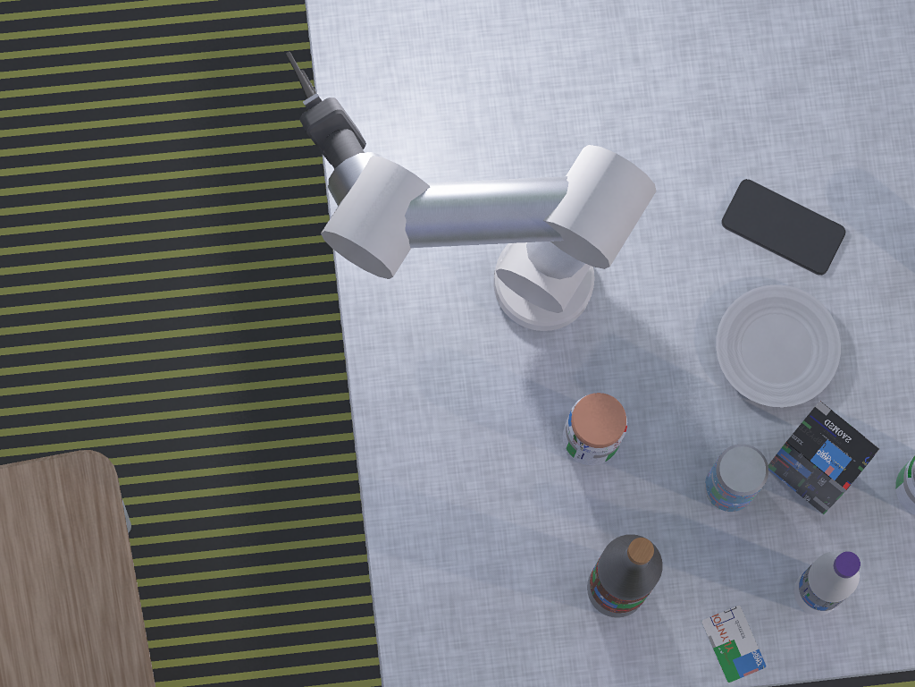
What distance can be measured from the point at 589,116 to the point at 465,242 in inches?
21.37

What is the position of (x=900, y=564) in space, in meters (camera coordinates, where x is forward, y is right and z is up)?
(3.915, 0.567, -0.283)

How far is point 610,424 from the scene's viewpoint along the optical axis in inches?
150.35

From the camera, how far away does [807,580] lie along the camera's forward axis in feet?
12.454

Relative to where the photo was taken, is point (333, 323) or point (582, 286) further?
point (333, 323)

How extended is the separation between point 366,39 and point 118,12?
770mm

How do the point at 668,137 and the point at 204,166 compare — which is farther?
the point at 204,166

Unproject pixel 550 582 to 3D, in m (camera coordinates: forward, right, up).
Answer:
(3.890, 0.119, -0.304)

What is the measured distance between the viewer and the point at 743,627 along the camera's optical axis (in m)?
3.887

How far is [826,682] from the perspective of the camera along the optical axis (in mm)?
4507

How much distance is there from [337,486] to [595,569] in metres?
0.842

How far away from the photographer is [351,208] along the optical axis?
3528 mm

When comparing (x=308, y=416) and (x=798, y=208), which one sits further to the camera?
(x=308, y=416)

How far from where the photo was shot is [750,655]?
3879 millimetres

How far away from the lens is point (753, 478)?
380.8 centimetres

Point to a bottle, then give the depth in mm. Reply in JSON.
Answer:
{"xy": [827, 582], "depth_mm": 3737}

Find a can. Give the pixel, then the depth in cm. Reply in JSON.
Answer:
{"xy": [736, 478], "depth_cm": 380.7}

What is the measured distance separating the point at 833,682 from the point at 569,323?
2.827 feet

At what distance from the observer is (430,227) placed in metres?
3.530
